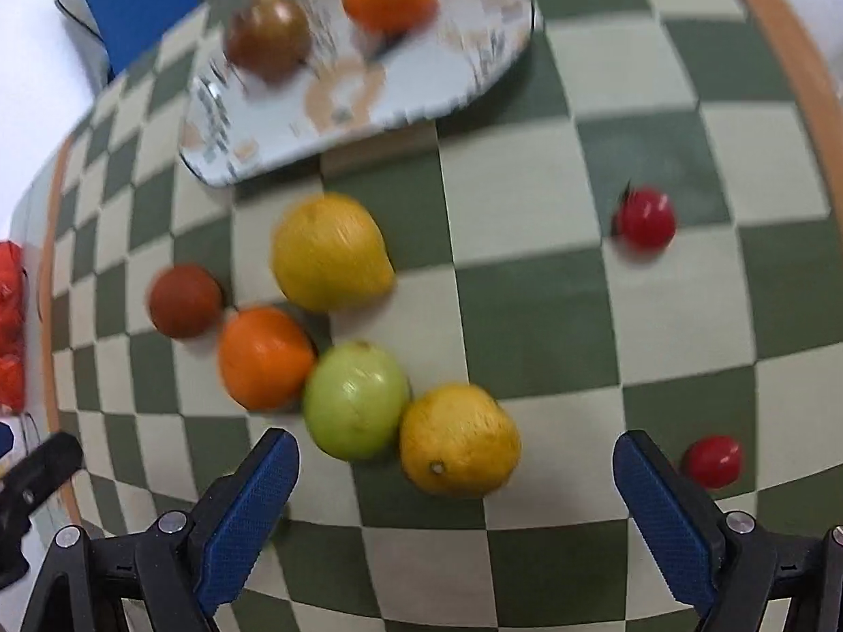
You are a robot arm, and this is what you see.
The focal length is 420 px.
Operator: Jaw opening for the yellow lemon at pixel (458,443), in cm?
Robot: Around 5.4 centimeters, I'd say.
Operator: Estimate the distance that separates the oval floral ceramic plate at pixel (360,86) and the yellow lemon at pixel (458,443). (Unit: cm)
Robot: It comes to 22.5 centimeters.
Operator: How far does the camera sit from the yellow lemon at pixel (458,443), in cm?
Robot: It's roughly 17.3 centimeters from the lens.
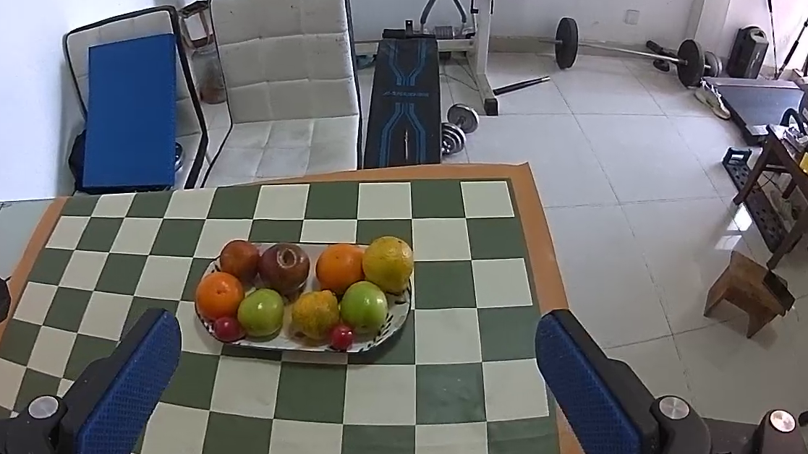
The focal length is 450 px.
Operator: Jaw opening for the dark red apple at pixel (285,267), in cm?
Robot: Around 6.2 centimeters, I'd say.
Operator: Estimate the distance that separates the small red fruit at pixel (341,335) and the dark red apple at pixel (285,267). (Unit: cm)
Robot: It comes to 10.9 centimeters.
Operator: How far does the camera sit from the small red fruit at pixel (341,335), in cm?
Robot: It's roughly 47.6 centimeters from the lens.
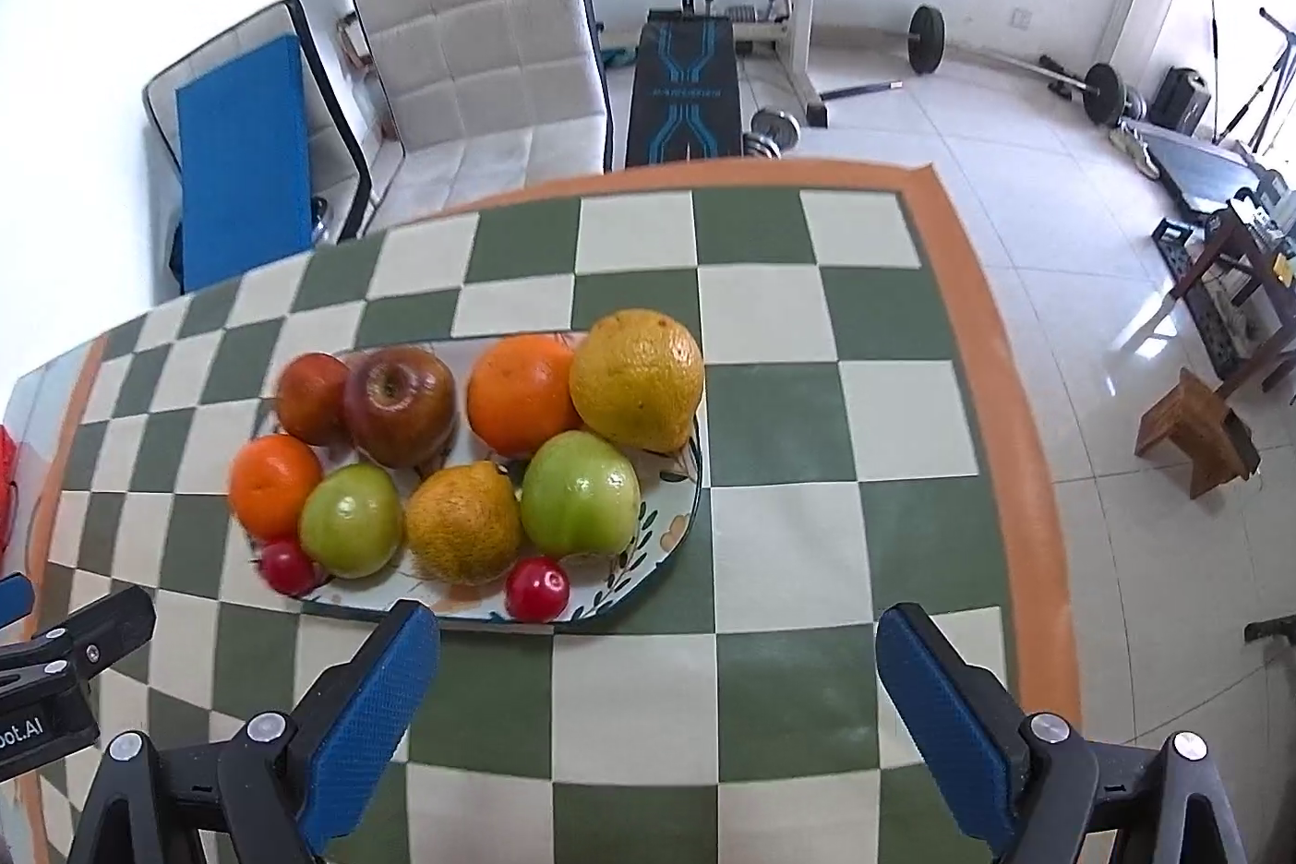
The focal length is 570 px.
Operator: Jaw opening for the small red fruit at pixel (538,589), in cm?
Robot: Around 2.8 centimeters, I'd say.
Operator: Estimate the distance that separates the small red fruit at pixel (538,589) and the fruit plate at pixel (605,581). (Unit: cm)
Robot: It comes to 3.6 centimeters.
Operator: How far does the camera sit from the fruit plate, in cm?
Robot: It's roughly 26.1 centimeters from the lens.
